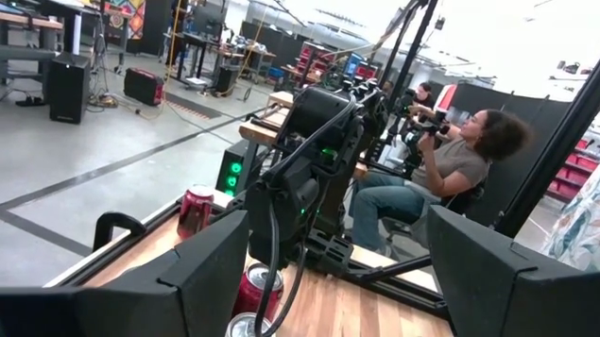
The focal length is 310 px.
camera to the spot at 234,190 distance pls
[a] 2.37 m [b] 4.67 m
[a]
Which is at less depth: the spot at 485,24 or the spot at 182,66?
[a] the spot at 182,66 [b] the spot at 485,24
[b]
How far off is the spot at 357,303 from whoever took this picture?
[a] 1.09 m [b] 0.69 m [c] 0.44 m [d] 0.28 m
[b]
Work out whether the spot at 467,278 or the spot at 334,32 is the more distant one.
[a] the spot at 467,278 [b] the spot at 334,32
[b]
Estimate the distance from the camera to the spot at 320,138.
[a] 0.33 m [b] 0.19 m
[a]
